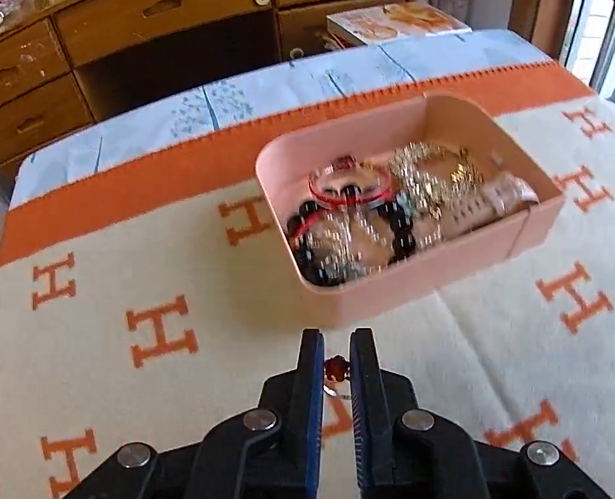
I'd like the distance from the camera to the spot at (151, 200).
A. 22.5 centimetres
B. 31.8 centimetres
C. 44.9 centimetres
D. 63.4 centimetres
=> B.
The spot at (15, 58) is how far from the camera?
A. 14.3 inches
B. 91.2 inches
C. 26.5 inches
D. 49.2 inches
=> C.
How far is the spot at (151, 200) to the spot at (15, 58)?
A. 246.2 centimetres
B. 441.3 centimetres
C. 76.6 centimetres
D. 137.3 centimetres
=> C.
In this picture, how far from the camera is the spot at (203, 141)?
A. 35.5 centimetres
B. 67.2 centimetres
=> A.
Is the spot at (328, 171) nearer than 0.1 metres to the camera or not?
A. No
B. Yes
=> A.
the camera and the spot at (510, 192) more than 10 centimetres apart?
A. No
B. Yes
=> B.
